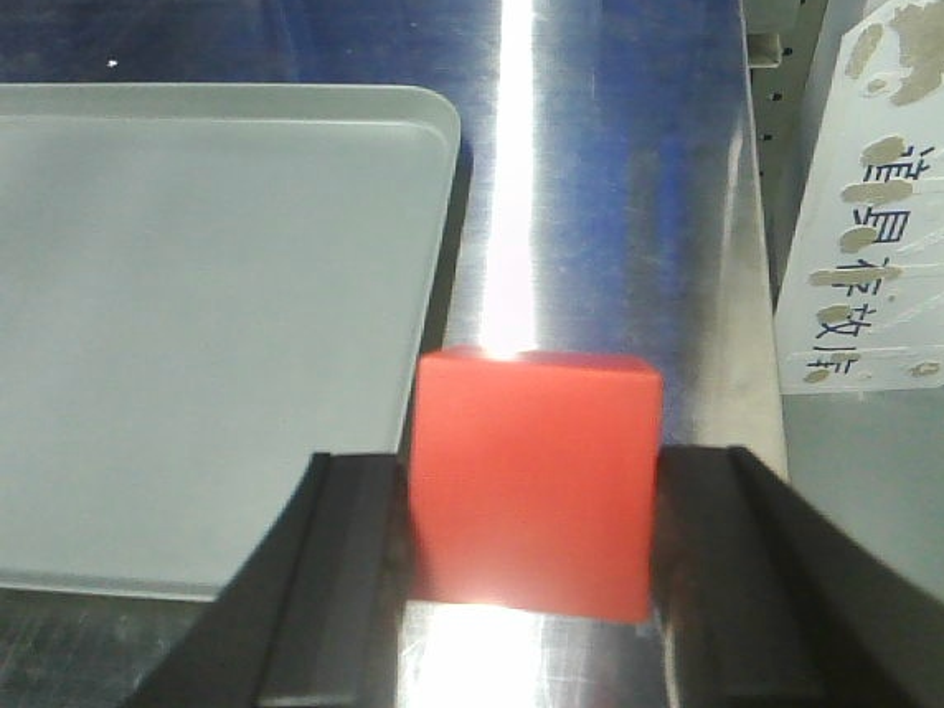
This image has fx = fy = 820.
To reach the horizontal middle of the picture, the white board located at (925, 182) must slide left.
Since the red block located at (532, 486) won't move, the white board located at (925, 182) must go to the left in the image to meet it.
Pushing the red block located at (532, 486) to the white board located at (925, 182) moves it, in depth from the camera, farther
